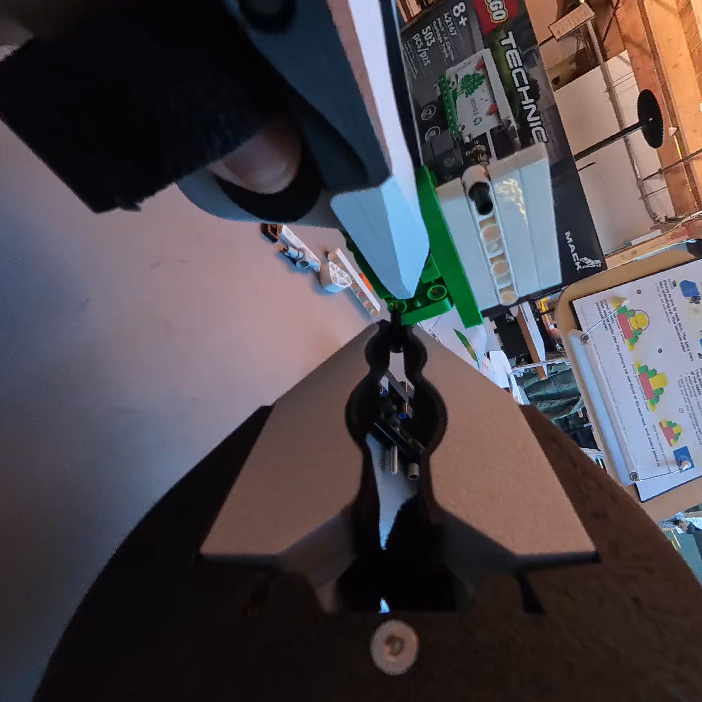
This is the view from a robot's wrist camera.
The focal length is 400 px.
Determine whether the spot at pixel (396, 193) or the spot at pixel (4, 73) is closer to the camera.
I'd say the spot at pixel (4, 73).
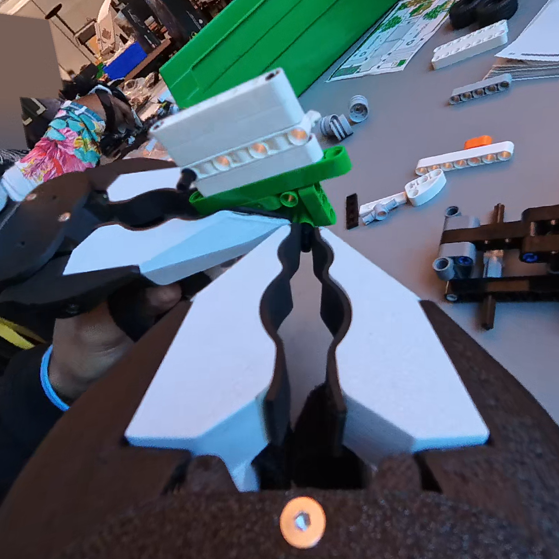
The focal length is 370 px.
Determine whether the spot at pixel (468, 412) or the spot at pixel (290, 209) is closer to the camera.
I'd say the spot at pixel (468, 412).
